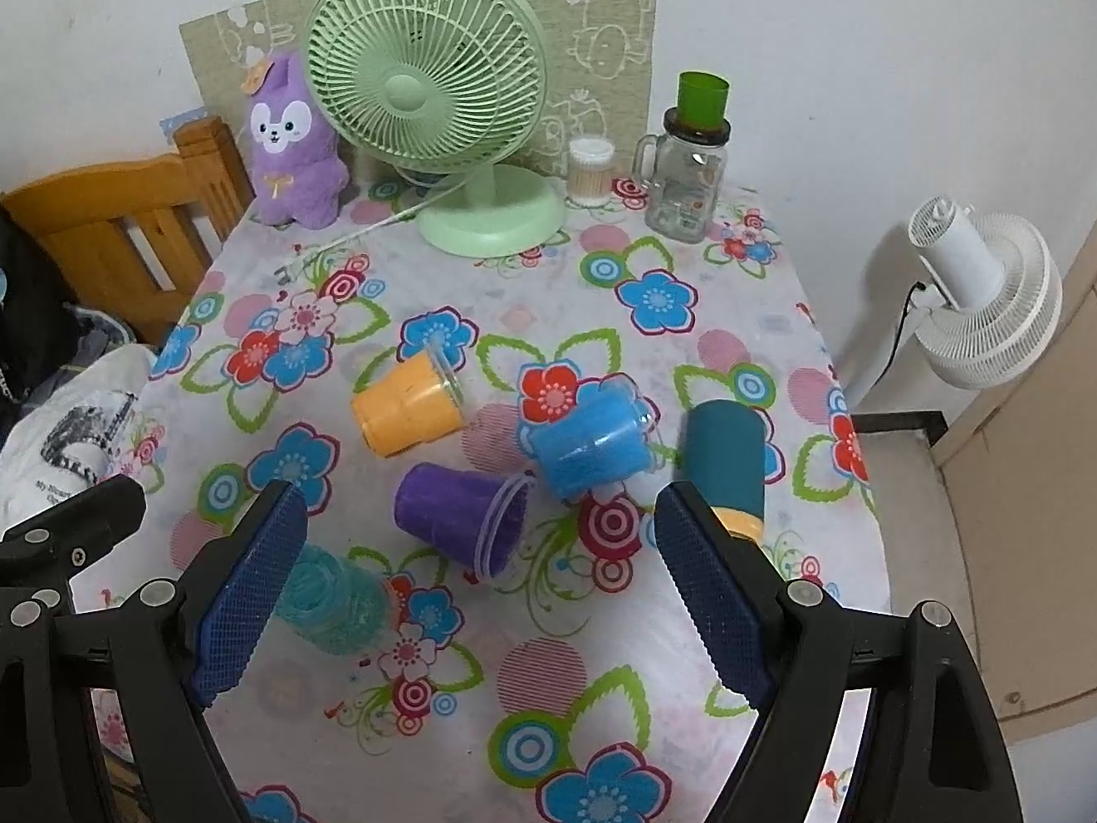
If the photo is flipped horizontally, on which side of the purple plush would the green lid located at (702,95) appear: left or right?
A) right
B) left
B
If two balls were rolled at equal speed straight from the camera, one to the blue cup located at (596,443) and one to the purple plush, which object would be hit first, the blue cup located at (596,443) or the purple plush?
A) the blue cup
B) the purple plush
A
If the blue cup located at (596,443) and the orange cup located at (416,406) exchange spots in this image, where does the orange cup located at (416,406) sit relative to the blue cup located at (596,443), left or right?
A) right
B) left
A
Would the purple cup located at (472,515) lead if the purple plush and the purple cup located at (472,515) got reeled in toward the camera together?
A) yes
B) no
A
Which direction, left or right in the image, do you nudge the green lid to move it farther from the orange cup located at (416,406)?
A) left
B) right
B
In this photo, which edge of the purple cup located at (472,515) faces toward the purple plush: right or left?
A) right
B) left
B
